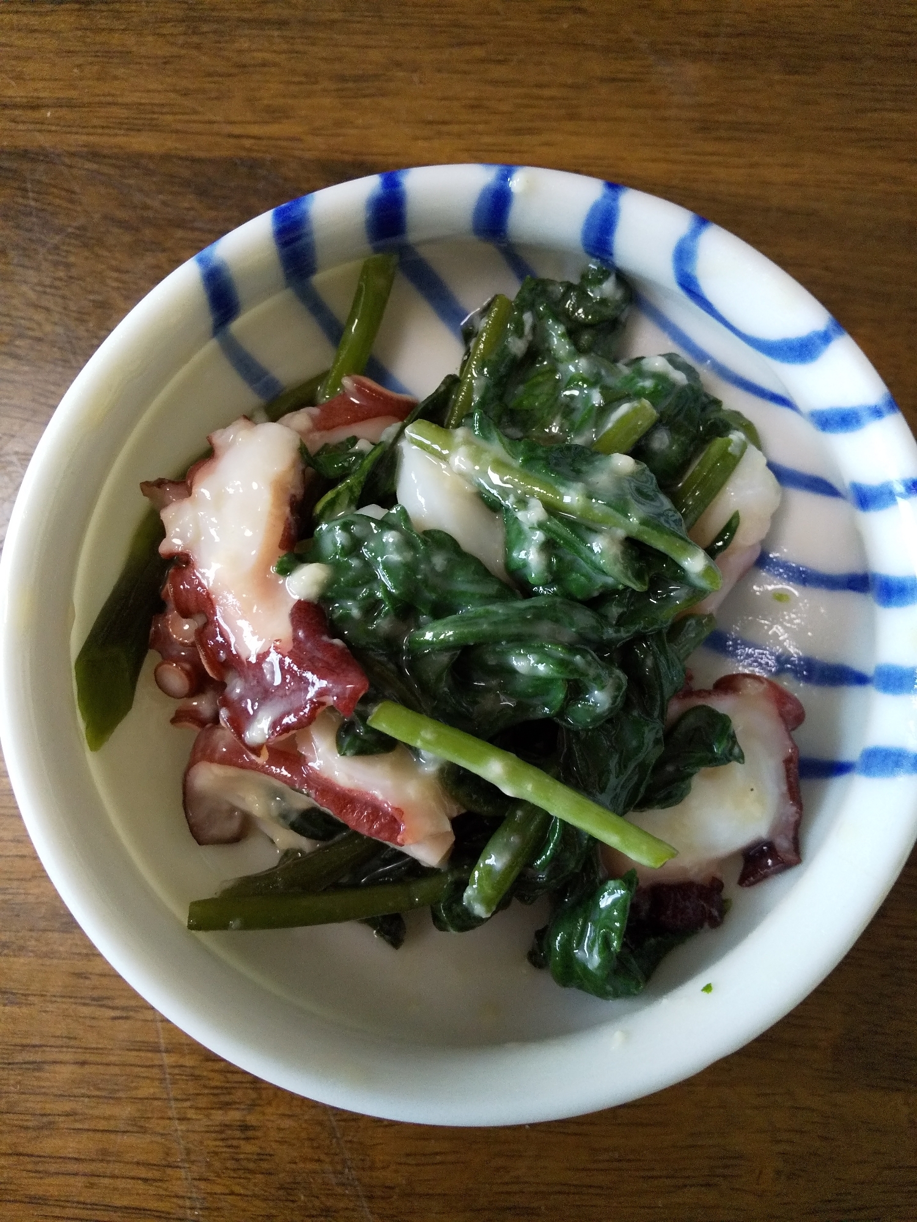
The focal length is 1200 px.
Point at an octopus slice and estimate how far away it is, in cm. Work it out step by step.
Location: (244, 594)
Endpoints: (220, 430), (261, 743)
Apparent size = sqrt((261 - 220)**2 + (743 - 430)**2) = 316 px
Real size ~ 3.9 cm
Depth = focal length * real size / apparent size = 1200 * 3.9 / 316 = 14.8 cm
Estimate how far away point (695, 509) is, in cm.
15.7
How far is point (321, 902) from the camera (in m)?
0.152
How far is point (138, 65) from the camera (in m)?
0.173
